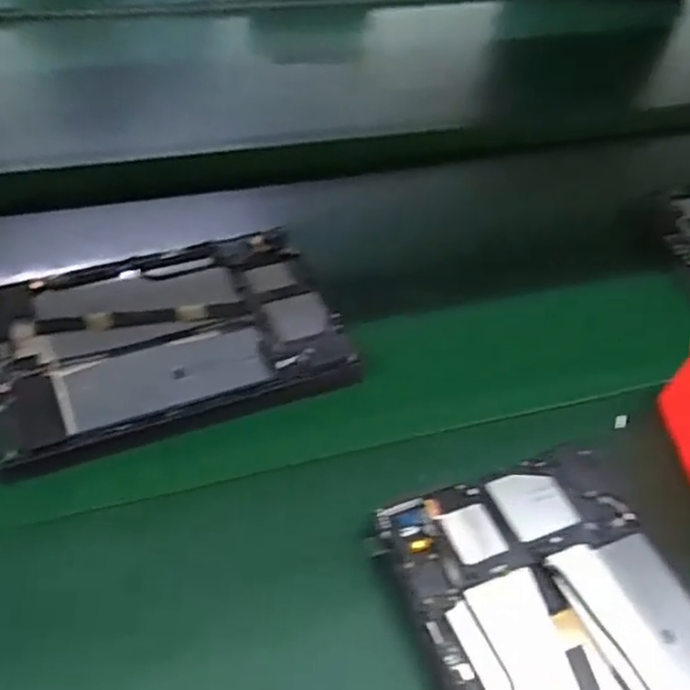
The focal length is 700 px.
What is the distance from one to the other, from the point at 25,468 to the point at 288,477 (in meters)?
0.160

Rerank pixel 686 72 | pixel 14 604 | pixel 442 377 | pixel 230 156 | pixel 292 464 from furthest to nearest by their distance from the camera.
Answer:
1. pixel 686 72
2. pixel 230 156
3. pixel 442 377
4. pixel 292 464
5. pixel 14 604

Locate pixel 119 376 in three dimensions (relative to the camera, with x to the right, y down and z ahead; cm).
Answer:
(-14.6, 2.1, 44.4)

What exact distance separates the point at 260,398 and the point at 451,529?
15.1cm

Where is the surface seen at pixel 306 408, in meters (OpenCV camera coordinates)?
(-0.027, 0.044, 0.466)

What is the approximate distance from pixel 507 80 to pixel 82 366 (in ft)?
2.748

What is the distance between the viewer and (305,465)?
0.453 m

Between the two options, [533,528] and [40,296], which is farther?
[40,296]

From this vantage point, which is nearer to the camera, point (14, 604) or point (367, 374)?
point (14, 604)

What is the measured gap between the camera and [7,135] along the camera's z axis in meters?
1.246

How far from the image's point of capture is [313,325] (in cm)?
49.3

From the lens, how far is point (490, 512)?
1.325 feet

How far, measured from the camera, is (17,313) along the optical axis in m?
0.467

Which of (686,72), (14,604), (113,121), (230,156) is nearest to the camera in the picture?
(14,604)

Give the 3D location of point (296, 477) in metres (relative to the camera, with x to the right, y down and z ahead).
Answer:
(-0.032, 0.087, 0.449)

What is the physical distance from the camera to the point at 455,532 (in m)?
0.392

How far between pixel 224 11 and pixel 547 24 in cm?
44.6

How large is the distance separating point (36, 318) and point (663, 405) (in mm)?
437

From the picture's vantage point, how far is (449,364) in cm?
50.9

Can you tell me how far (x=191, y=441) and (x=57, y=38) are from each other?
3.356 feet

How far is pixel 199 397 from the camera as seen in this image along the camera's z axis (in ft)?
1.467

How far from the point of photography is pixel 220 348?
18.60 inches
